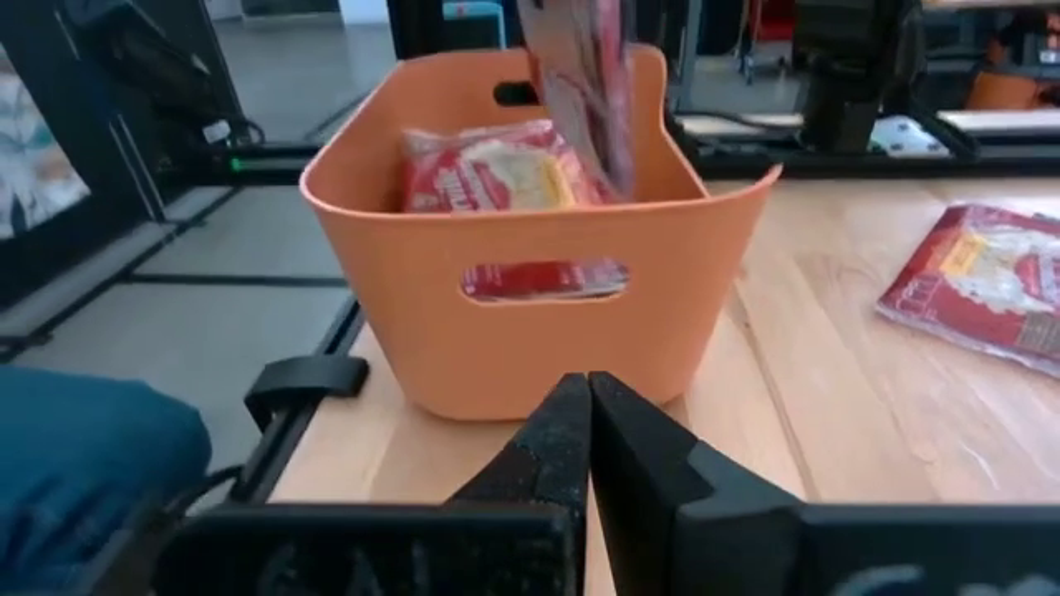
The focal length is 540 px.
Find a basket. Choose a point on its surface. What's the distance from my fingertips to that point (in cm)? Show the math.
Where the fingertips would meet: at (584, 391), depth ≈ 10.9 cm
Basket: at (530, 315), depth ≈ 20.3 cm
Ahead = object depth − fingertip depth = 20.3 − 10.9 = 9.4 cm
Right of the fingertips ≈ -1.1 cm
Down from the fingertips ≈ -1.3 cm
Total distance = √(ahead² + right² + down²) = √(9.4² + (-1.1)² + (-1.3)²) = 9.6 cm
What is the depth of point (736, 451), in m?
0.236
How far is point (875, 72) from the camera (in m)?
0.411
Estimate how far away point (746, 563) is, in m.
0.043
